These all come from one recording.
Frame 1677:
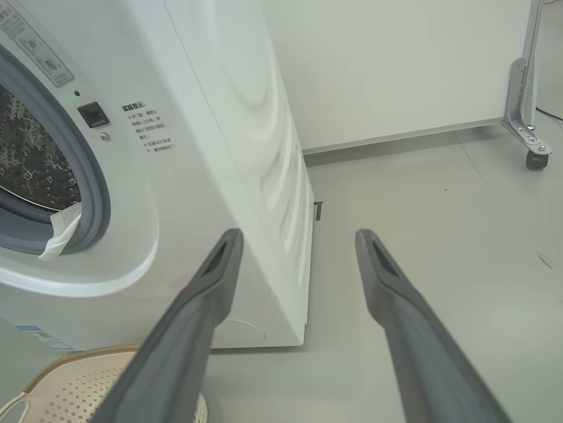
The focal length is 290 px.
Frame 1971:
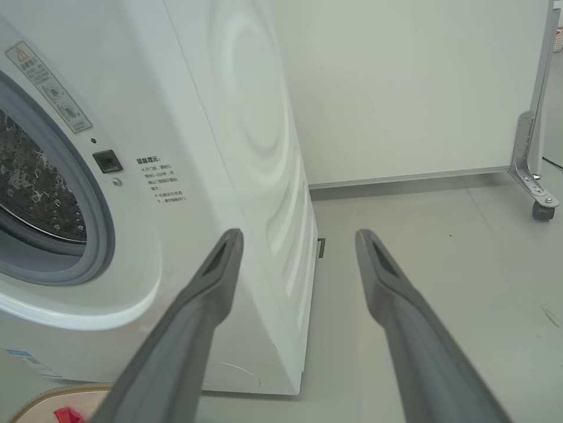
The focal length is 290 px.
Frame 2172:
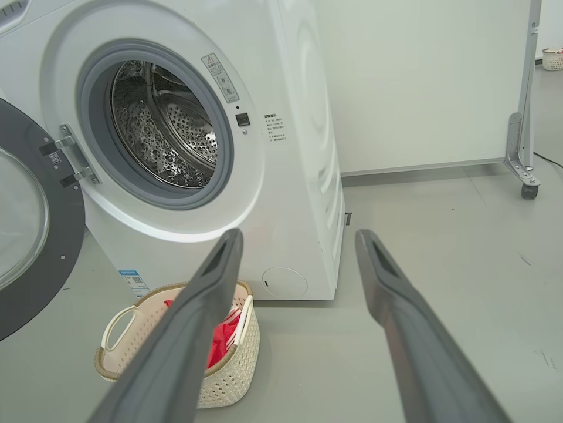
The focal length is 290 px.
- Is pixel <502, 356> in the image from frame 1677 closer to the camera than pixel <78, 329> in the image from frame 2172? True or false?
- True.
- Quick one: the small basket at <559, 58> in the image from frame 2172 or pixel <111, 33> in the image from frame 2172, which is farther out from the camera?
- The small basket at <559, 58> in the image from frame 2172.
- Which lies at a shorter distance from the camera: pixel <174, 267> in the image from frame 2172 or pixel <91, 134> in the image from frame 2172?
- Pixel <91, 134> in the image from frame 2172.
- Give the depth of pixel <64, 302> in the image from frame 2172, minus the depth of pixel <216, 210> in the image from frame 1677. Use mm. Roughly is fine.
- 617 mm.
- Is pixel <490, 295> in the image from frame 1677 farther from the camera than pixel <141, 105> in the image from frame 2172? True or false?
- False.
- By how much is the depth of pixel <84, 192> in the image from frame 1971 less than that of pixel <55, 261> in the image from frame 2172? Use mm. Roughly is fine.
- 255 mm.
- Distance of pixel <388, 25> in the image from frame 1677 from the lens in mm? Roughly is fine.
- Roughly 639 mm.
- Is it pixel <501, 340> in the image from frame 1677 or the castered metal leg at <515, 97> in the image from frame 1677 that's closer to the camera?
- Pixel <501, 340> in the image from frame 1677.
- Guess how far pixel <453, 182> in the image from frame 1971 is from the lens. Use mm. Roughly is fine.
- Roughly 867 mm.
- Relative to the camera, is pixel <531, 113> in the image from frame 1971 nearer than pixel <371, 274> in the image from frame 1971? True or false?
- False.
